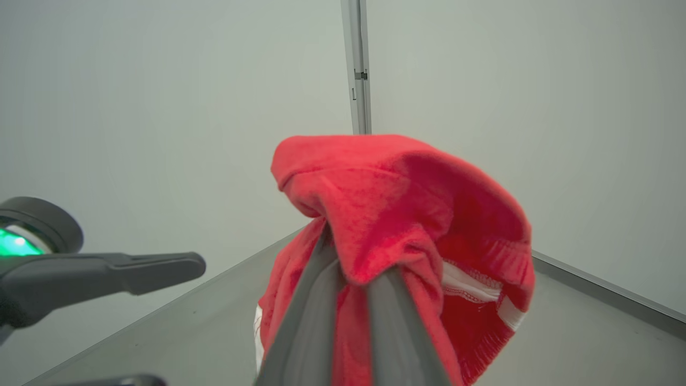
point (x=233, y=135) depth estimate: 0.638 m
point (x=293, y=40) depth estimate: 0.651 m
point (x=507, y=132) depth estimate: 0.607 m
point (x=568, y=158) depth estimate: 0.539 m
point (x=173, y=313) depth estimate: 0.707 m
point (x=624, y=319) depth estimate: 0.579 m
